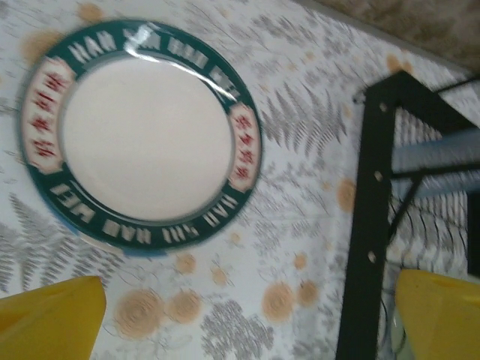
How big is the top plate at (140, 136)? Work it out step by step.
Actual span ≈ 19.7 cm
Edge pixels: (105, 22), (175, 246)
Span in the image = √((175 − 105)² + (246 − 22)²) = 235 px
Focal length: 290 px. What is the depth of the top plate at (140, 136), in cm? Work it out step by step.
Distance = focal length × actual span ÷ span in the image = 290 × 19.7 ÷ 235 = 24.3 cm
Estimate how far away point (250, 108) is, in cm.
30.0
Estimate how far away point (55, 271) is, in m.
0.229
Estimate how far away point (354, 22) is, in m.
0.483
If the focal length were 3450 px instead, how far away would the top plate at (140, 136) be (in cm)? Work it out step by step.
Distance = focal length × actual span ÷ span in the image = 3450 × 19.7 ÷ 235 = 289.2 cm
